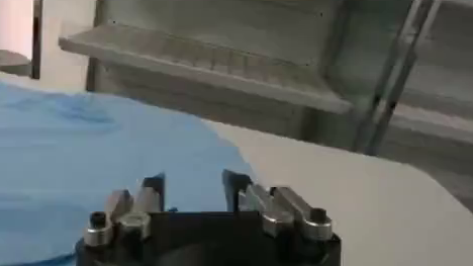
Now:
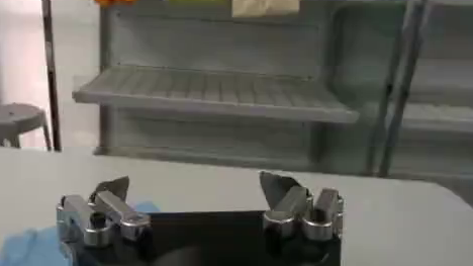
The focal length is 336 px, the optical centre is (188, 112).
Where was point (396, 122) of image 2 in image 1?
[385, 119]
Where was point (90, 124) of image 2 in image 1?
[76, 82]
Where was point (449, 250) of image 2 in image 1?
[416, 226]
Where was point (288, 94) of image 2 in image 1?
[281, 76]
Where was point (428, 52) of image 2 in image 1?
[429, 56]
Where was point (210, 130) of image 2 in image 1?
[197, 105]
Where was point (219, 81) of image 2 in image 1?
[214, 53]
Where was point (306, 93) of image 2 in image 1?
[300, 78]
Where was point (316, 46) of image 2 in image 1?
[318, 33]
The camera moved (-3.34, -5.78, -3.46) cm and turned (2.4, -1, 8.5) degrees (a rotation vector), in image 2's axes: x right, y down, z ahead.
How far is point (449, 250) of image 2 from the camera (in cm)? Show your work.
In image 1: (416, 226)
Lens distortion: small
With the camera's turn undone = (416, 226) rotated by (-2.4, 1, -8.5) degrees = (444, 207)
Disparity in y = 207 − 250 = -43 px
Pixels from centre = 207 − 112 = 95 px
Depth = (focal length × move down − pixels from centre × move ahead) ÷ disparity = (336 × (-5.78) − 95 × (-3.46)) ÷ (-43) = (-1942.08 − (-328.7)) ÷ (-43) = -1613.38 ÷ (-43) = 37.5 cm
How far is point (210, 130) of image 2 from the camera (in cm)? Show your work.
In image 1: (197, 105)
Lens distortion: small
With the camera's turn undone = (197, 105) rotated by (-2.4, 1, -8.5) degrees = (203, 117)
Disparity in y = 117 − 130 = -13 px
Pixels from centre = 117 − 112 = 5 px
Depth = (focal length × move down − pixels from centre × move ahead) ÷ disparity = (336 × (-5.78) − 5 × (-3.46)) ÷ (-13) = (-1942.08 − (-17.3)) ÷ (-13) = -1924.78 ÷ (-13) = 148.1 cm
